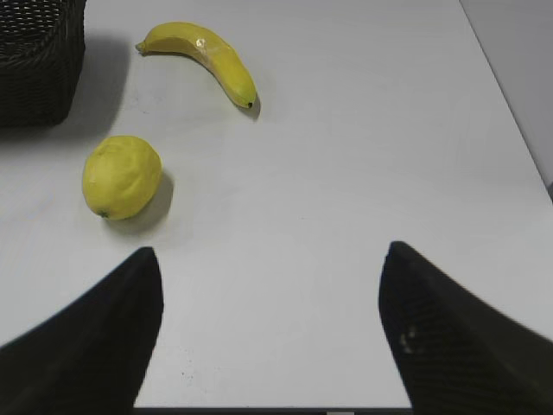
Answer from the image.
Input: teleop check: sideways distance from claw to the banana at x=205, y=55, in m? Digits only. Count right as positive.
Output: -0.074
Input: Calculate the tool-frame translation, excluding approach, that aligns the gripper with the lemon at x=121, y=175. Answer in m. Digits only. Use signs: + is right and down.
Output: -0.127, 0.065
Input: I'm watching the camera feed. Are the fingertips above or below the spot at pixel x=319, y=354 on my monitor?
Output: above
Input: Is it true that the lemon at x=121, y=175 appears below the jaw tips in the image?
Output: no
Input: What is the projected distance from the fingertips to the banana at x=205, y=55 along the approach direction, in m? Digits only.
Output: 0.428
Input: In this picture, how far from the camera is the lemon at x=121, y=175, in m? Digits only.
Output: 0.364
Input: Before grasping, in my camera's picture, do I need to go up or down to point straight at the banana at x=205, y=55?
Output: up
